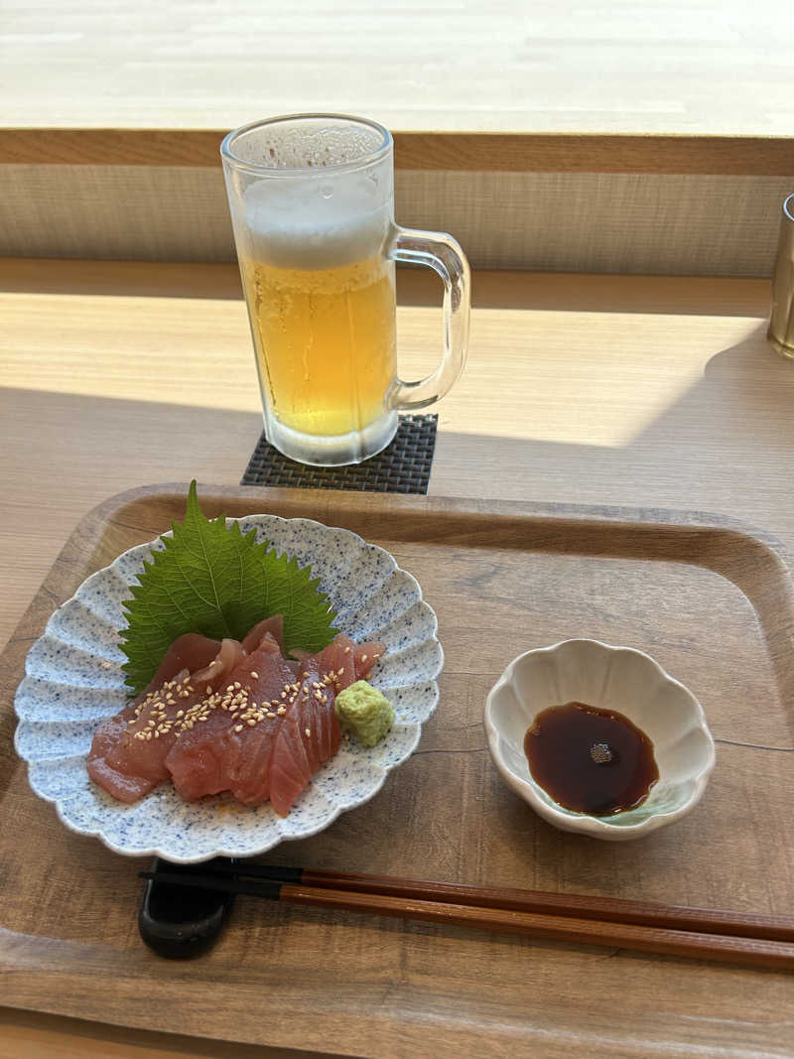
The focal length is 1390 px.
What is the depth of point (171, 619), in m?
0.553
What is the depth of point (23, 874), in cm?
50.6
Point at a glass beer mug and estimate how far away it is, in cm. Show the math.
Position in the image: (331, 283)
Opposite edges: (303, 117), (360, 461)
Size in the image = sqrt((360 - 303)^2 + (461 - 117)^2) = 349 px
True size ≈ 15.9 cm
Depth = focal length * true size / size in the image = 1390 * 15.9 / 349 = 63.3 cm
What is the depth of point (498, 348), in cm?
78.8
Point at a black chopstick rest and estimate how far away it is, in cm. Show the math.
Position in the image: (181, 914)
Opposite edges: (152, 863), (206, 949)
Size in the image = sqrt((206 - 152)^2 + (949 - 863)^2) = 102 px
True size ≈ 3.5 cm
Depth = focal length * true size / size in the image = 1390 * 3.5 / 102 = 47.7 cm
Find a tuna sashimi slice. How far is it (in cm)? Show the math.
Position in the image: (237, 728)
Opposite edges: (193, 799), (280, 650)
Size in the image = sqrt((280 - 193)^2 + (799 - 650)^2) = 173 px
True size ≈ 6.3 cm
Depth = focal length * true size / size in the image = 1390 * 6.3 / 173 = 50.6 cm
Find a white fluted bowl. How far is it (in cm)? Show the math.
Position in the image: (220, 820)
Opposite edges: (20, 756), (437, 638)
Size in the image = sqrt((437 - 20)^2 + (756 - 638)^2) = 433 px
True size ≈ 16.7 cm
Depth = focal length * true size / size in the image = 1390 * 16.7 / 433 = 53.6 cm
